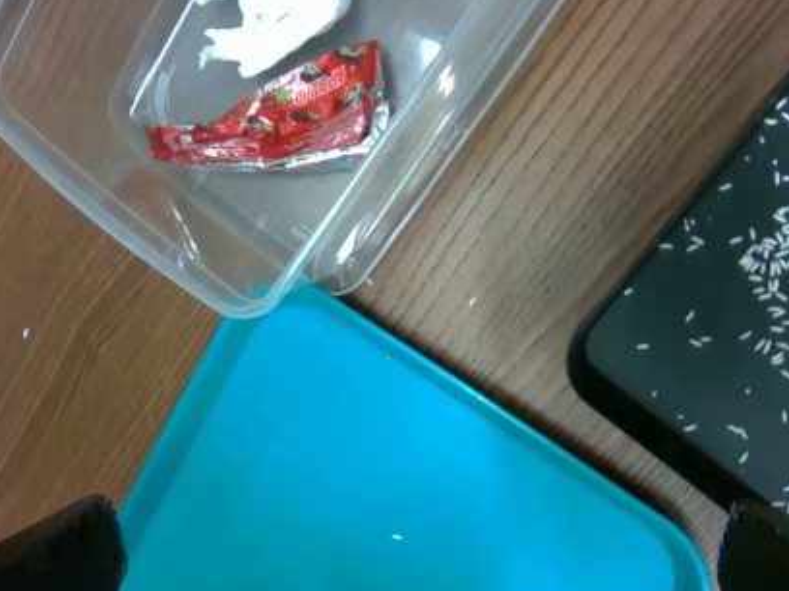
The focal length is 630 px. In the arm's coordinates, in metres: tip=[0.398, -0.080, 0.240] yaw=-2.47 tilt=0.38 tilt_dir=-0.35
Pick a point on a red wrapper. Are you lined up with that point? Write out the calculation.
Red wrapper: at (310, 122)
Where the gripper would land: (515, 320)
Gap right in the image: about -0.106 m
Gap up in the image: about 0.103 m
Image right, in the arm's axes = (cos(yaw), sin(yaw)) = (cos(-2.47), sin(-2.47)) = (-0.783, -0.622)
Image up, in the arm's axes = (-sin(yaw), cos(yaw)) = (0.622, -0.783)
Move = gap right * image right + gap up * image up = -0.106 * (-0.783, -0.622) + 0.103 * (0.622, -0.783) = (0.147, -0.015) m
Target = tip + move = (0.398, -0.080) + (0.147, -0.015) = (0.545, -0.095) m
Distance to move = sqrt(0.147^2 + (-0.015)^2) = 0.148 m
Lined up (within 0.02 m)? 0.148 >= 0.02, so no
